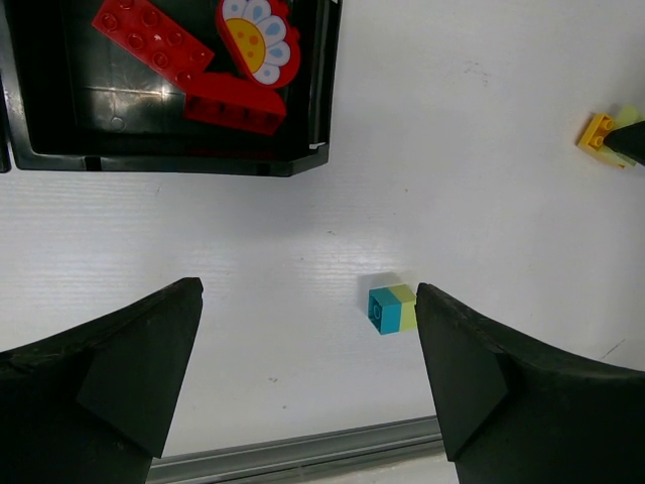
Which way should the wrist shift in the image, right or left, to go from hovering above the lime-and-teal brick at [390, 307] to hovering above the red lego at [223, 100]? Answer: left
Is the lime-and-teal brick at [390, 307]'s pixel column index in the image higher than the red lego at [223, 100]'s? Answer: yes
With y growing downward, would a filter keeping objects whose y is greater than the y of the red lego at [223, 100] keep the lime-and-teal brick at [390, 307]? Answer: yes
